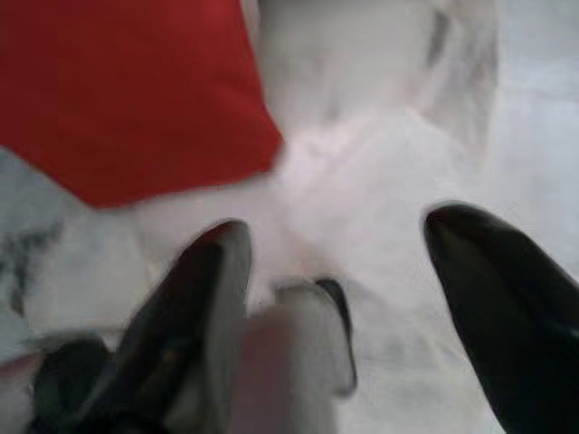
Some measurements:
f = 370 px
Let me know how far beyond the point at column 133, row 57 the point at column 172, row 125 sits along the viewing direction.
a: 217 millimetres
b: 100 millimetres
c: 467 millimetres

b

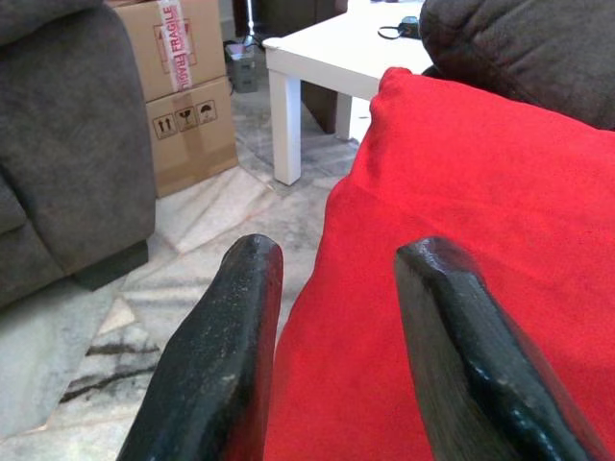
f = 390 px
Let me know how far beyond the point at column 452, row 44 the point at column 82, row 235 sits along the viewing direction.
a: 859 millimetres
b: 311 millimetres
c: 612 millimetres
d: 436 millimetres

b

